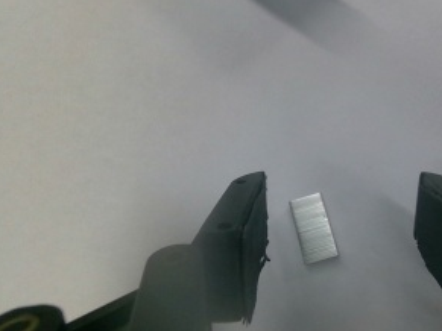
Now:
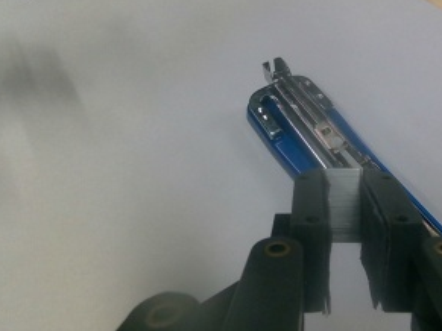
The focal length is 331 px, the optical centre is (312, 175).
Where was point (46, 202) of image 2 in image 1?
out of view
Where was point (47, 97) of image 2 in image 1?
out of view
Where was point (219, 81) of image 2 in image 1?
out of view
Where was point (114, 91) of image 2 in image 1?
out of view
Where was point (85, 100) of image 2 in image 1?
out of view
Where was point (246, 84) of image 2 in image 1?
out of view
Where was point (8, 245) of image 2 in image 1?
out of view
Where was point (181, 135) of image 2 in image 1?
out of view
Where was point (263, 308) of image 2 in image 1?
on the gripper
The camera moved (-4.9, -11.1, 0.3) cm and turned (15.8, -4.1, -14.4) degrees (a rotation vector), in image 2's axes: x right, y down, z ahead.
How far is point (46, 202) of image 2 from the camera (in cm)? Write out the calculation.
Match in image 1: out of view, so can't triangulate
Depth ≈ 22.8 cm
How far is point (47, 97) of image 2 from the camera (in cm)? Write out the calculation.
Match in image 1: out of view, so can't triangulate
Depth ≈ 28.6 cm
